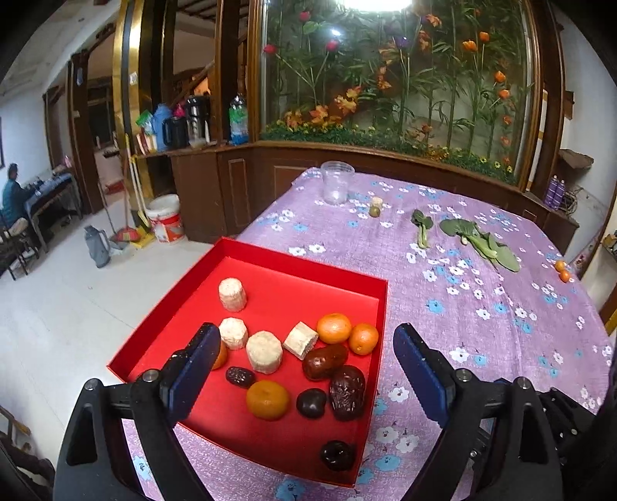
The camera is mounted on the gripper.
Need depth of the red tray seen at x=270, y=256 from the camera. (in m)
0.314
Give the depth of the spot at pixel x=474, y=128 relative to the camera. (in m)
1.024
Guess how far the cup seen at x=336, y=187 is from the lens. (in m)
0.510
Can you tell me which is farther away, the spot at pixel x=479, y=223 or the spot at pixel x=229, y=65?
spot at pixel x=229, y=65
